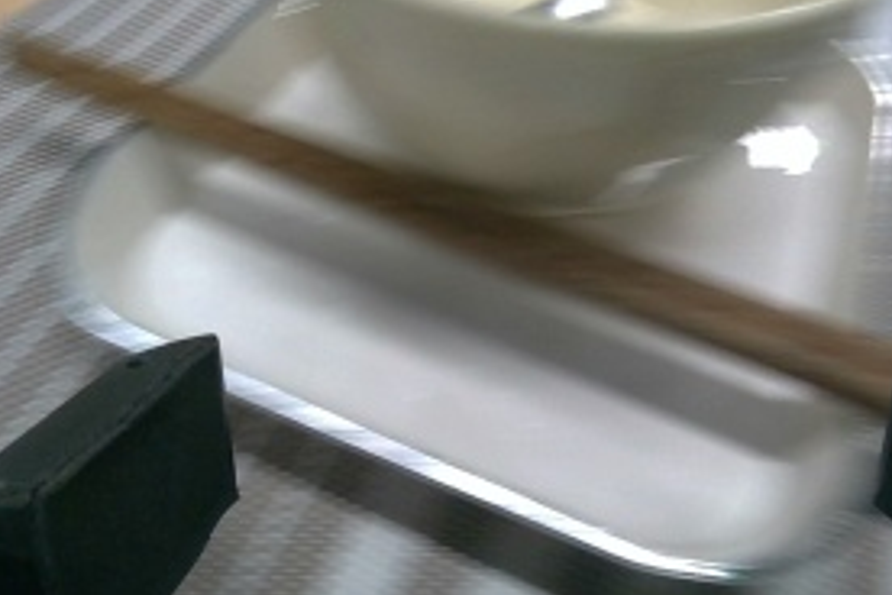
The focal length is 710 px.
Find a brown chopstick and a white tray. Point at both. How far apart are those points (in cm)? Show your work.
Brown chopstick: at (454, 234), depth ≈ 13.5 cm
White tray: at (421, 421), depth ≈ 13.2 cm
Gap across the image ≈ 3.6 cm
Depth gap = 13.5 - 13.2 = 0.3 cm
Total distance = √(gap across the image² + depth gap²) = √(3.6² + 0.3²) = 3.6 cm
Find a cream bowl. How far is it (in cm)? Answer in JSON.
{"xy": [583, 33], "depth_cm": 9.3}
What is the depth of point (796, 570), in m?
0.122
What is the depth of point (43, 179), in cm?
16.1
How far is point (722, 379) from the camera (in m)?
0.141
